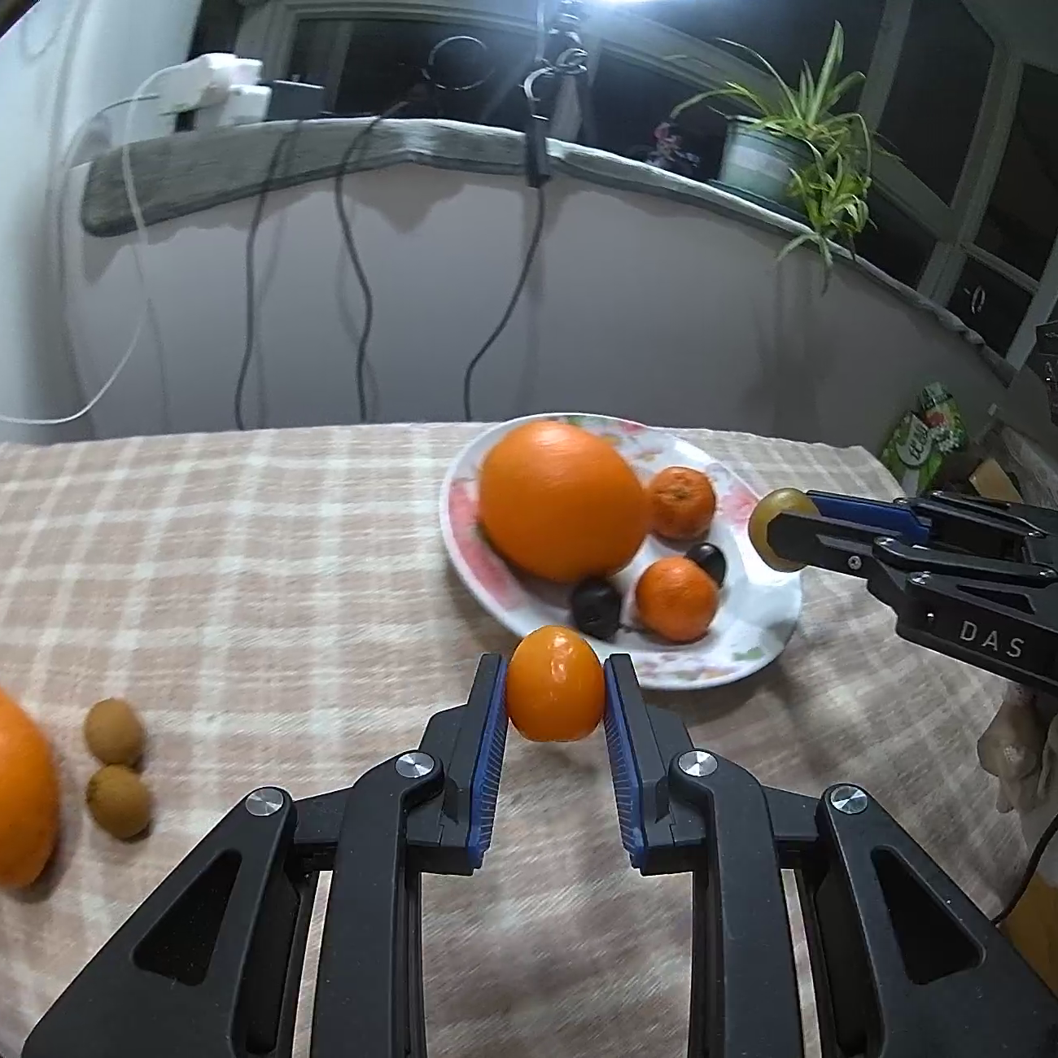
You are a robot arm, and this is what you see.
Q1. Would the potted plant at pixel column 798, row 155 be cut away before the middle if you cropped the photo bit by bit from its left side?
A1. no

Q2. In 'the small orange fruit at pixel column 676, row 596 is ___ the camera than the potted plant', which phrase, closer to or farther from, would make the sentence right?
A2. closer to

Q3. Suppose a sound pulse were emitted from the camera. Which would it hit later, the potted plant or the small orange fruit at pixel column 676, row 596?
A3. the potted plant

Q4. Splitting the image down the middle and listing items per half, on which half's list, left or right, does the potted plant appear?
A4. right

